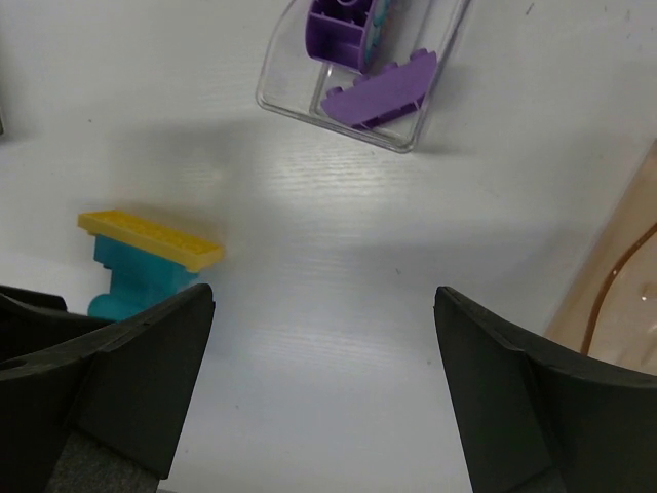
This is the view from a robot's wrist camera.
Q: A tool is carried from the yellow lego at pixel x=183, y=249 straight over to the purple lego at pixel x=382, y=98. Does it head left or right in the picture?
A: right
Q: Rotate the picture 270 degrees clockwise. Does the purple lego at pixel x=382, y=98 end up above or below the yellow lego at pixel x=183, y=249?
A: above
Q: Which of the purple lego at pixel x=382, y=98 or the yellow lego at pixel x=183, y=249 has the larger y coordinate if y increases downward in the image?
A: the yellow lego
